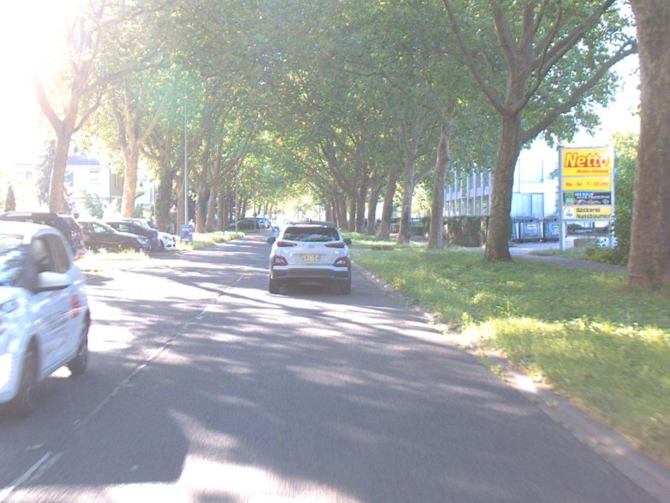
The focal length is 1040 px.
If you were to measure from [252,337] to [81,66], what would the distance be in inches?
1058

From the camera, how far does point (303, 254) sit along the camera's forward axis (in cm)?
2184

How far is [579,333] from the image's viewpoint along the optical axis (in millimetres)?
12316

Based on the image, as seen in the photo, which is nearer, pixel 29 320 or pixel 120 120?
pixel 29 320

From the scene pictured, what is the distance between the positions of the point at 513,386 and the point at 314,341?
392cm

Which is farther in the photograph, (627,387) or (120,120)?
(120,120)

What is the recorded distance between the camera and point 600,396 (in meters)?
8.36

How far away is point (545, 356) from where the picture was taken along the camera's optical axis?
10354mm

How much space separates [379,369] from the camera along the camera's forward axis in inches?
439

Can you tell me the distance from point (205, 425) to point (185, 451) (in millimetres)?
912

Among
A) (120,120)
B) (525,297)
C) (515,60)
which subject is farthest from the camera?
(120,120)

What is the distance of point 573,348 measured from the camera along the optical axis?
11.0 meters

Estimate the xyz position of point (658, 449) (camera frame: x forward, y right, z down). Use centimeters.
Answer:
(702, 217, 126)

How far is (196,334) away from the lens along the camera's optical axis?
14.2 metres

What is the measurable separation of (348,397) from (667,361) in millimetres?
3126

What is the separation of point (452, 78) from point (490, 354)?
3253 centimetres

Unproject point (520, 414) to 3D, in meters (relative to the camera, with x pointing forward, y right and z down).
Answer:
(8.52, 1.51, 1.26)

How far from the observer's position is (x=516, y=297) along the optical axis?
1858cm

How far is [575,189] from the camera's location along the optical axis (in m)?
48.4

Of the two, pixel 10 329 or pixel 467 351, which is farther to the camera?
pixel 467 351

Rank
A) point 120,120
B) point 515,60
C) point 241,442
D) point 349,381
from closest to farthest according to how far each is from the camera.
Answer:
point 241,442 → point 349,381 → point 515,60 → point 120,120

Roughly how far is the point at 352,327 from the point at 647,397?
24.7ft

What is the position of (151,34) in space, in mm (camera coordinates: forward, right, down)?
(36968, -6622, -7440)
